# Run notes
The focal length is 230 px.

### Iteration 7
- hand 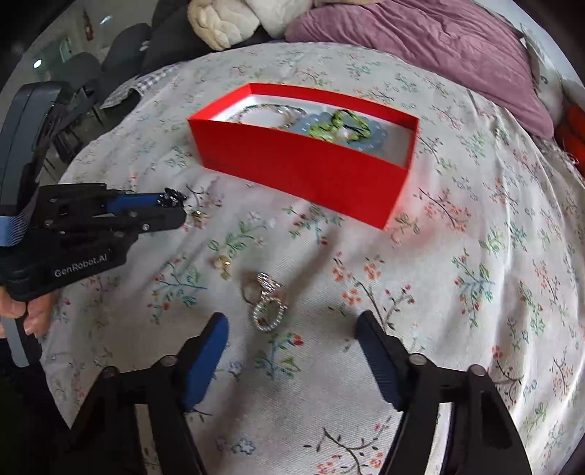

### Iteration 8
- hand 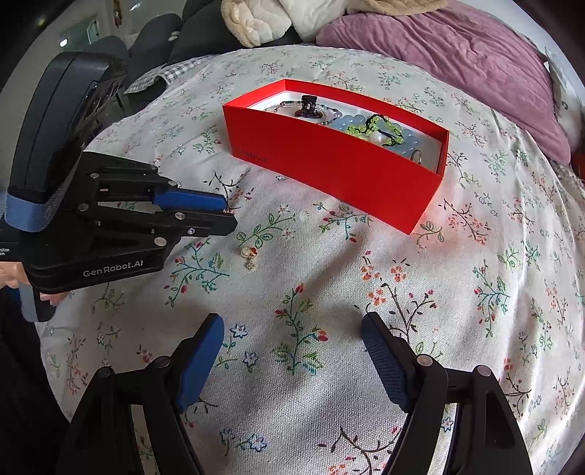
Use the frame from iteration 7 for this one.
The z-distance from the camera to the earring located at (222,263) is 5.8 in.
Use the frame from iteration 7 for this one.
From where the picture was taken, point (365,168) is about 4.9 in away.
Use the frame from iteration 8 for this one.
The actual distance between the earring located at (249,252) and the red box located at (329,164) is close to 3.2 in.
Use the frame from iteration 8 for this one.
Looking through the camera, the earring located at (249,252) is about 5.8 in away.
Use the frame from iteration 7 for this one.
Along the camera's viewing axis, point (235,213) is 6.6 in out.
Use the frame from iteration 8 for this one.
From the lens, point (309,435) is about 2.9 in away.
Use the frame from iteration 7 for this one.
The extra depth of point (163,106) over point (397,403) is 11.4 in.
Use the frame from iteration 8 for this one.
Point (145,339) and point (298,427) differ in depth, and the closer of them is point (298,427).
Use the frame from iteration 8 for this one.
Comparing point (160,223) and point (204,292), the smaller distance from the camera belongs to point (160,223).
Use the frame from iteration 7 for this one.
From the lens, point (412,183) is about 7.1 in away.
